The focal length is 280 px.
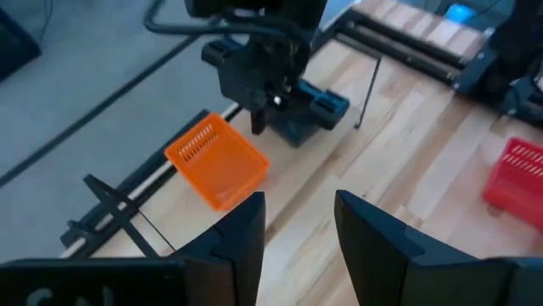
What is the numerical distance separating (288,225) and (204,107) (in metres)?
1.371

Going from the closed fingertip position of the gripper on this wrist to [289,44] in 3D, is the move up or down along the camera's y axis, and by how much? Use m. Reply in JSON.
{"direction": "up", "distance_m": 0.127}

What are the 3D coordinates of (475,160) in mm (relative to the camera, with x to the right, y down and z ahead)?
(375, 8, 507)

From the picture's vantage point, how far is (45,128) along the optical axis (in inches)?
69.94

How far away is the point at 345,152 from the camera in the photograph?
543 millimetres

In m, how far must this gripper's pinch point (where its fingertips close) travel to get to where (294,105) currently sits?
0.220

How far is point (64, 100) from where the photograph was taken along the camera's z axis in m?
1.880

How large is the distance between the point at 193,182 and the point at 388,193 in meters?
0.345

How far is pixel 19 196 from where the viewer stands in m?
1.557

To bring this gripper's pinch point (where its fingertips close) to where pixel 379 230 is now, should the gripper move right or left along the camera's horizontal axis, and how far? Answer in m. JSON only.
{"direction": "right", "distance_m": 0.017}

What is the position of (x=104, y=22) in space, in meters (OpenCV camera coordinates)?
(-1.412, -1.110, 2.265)

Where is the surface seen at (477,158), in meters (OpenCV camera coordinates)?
(0.380, 0.005, 0.508)

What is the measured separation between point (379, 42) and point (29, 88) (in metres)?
2.435

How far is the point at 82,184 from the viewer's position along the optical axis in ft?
5.071

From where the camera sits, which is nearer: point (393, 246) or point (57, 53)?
point (393, 246)

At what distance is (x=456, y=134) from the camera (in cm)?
53.5

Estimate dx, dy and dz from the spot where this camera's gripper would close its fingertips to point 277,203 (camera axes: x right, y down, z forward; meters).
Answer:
(-0.003, 0.065, 0.378)

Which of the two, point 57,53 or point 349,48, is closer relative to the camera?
point 349,48

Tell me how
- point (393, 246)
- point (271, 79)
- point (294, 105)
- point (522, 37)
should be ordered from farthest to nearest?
1. point (522, 37)
2. point (294, 105)
3. point (271, 79)
4. point (393, 246)

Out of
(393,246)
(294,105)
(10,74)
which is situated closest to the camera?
(393,246)

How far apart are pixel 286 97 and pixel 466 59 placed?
1.733 feet

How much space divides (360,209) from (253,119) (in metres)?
0.287

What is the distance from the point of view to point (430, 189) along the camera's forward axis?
49.1 centimetres

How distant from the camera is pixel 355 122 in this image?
568 mm

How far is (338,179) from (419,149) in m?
0.172

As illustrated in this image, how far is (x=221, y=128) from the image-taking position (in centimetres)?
50.8

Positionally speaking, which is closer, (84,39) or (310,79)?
(310,79)
